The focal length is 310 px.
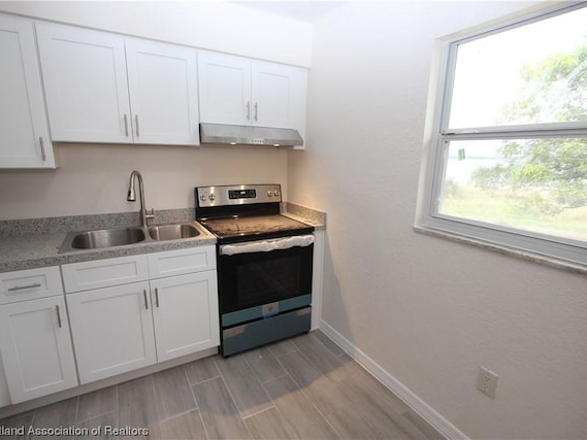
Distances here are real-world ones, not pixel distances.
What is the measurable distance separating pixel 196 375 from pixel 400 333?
1329 mm

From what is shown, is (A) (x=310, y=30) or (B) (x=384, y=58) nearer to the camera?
(B) (x=384, y=58)

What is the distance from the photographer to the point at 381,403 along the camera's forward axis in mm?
1793

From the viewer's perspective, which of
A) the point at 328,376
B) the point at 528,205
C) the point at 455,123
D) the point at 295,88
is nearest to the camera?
the point at 528,205

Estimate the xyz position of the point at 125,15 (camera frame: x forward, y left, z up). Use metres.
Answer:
(1.78, 0.96, 1.16)

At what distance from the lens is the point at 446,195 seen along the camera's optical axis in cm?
158

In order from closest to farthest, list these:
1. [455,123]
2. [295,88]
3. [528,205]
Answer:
[528,205]
[455,123]
[295,88]

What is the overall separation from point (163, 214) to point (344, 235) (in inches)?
54.0

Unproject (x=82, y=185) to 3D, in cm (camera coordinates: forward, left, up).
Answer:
(212, 143, 23)

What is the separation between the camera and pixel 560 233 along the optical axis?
1.16 meters

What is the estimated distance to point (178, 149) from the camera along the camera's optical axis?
234 centimetres

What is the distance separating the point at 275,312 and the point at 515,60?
200cm

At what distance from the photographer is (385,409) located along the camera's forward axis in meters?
1.75

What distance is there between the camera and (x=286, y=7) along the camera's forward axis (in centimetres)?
207

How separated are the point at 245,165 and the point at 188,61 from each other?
2.90 ft

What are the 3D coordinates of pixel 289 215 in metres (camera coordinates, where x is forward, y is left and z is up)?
(2.71, 0.03, 0.04)

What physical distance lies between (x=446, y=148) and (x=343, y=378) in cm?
154

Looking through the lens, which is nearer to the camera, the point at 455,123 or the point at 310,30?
the point at 455,123

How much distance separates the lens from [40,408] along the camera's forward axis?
1.76 m

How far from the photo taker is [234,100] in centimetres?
217

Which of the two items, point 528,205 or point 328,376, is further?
point 328,376

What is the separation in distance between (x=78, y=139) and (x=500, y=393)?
2532 millimetres

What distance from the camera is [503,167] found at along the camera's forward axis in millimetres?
1331
